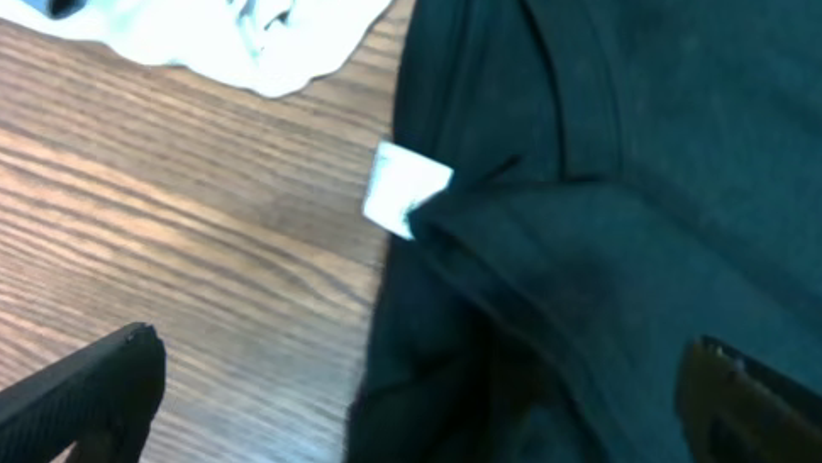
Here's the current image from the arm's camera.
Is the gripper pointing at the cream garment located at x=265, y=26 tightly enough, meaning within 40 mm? No.
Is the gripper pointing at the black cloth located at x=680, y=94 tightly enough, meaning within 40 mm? No.
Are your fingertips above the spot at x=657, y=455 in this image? Yes.
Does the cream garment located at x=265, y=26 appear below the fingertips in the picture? No.
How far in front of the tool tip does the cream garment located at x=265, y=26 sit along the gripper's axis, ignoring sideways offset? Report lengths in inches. Around 4.3 in.
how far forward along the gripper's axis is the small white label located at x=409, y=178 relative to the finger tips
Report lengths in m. Around 0.091 m.
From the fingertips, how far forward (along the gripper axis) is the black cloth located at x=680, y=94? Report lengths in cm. Around 11.6 cm.
